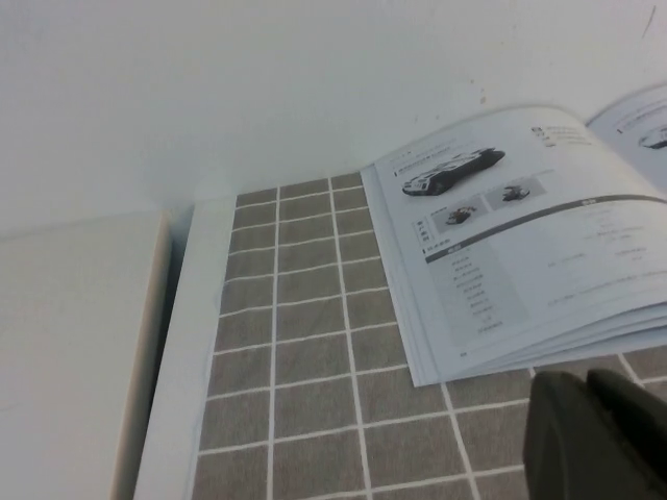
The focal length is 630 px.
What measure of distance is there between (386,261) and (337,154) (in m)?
0.14

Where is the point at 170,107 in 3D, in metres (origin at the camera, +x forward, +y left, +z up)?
(0.522, 0.131, 0.124)

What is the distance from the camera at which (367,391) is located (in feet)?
1.21

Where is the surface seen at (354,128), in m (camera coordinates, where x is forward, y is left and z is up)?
(0.555, -0.022, 0.115)

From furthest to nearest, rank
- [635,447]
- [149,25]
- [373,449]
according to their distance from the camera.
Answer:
1. [149,25]
2. [373,449]
3. [635,447]

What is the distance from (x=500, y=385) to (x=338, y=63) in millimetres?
294

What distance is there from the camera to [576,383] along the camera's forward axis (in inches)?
4.07

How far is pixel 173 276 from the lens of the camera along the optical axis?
1.878 ft

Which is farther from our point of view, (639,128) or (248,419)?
(639,128)

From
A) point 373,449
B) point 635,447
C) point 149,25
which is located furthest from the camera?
point 149,25

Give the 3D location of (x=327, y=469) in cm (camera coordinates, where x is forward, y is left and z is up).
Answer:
(32.7, 0.1, -10.9)

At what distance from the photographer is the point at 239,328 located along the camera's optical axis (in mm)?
441

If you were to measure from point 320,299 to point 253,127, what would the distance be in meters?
0.18

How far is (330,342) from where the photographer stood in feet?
1.35

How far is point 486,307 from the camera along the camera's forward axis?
15.57 inches

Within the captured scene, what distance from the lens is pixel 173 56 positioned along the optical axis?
492 mm

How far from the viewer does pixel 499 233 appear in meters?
0.45

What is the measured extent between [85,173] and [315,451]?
1.134ft

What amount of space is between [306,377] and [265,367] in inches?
1.25

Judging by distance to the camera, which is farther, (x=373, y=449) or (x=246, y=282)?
(x=246, y=282)

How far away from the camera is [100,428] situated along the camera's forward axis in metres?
0.39

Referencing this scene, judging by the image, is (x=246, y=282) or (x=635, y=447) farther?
(x=246, y=282)

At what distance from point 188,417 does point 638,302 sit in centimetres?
26.7
